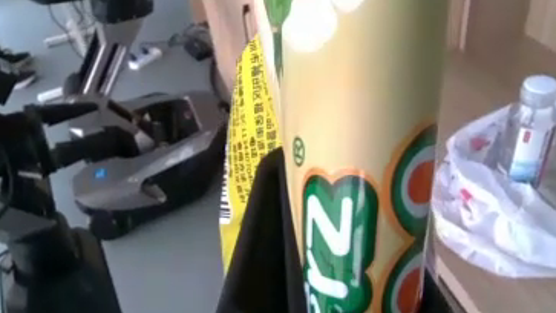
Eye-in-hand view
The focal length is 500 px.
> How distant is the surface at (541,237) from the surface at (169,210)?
138.2 cm
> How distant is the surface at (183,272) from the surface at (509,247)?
115.0 cm
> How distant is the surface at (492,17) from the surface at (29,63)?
239.6 cm
